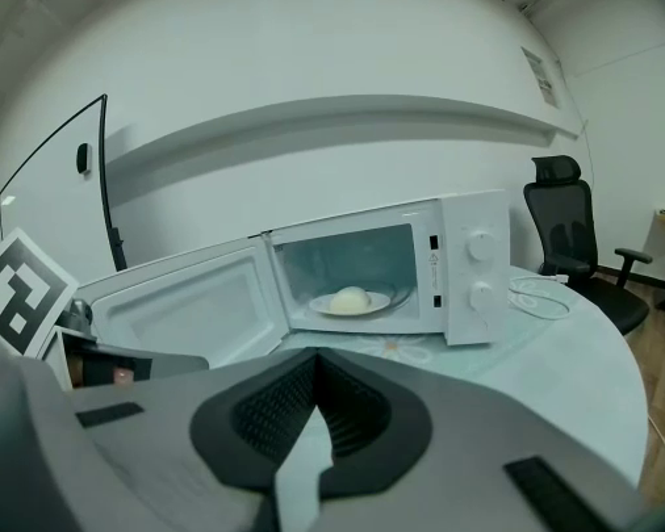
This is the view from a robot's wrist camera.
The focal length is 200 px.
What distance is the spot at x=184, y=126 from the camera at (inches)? It's 21.3 inches away.
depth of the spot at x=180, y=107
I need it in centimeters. 51.3 centimeters, roughly.
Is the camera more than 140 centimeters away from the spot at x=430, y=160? Nope.
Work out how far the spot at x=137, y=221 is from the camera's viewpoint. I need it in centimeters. Roughly 69.9 centimeters from the viewpoint.
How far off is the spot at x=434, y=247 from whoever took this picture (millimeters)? I'd say 301 millimeters.
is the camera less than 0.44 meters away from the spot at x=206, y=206 Nope.
